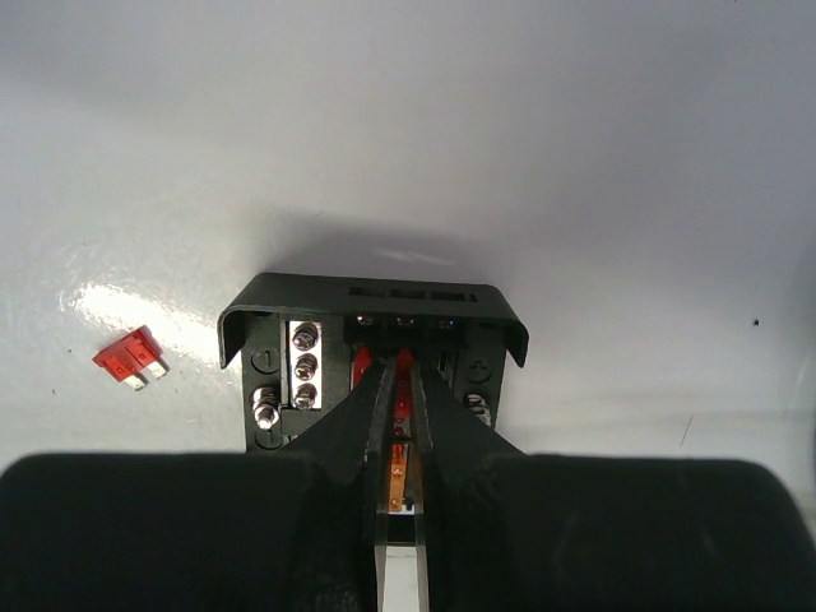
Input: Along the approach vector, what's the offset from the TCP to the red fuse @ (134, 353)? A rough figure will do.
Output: 18 mm
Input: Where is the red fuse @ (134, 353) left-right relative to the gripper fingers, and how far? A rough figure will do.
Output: left: 91 mm
